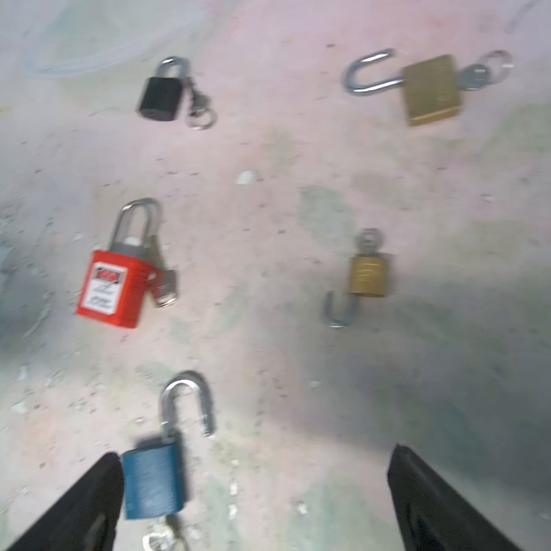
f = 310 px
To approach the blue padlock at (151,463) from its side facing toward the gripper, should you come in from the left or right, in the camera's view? Right.
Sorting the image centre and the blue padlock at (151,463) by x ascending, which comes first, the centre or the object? The object.
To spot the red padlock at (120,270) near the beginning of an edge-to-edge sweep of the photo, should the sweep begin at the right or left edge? Left.
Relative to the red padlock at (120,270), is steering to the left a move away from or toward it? Toward.
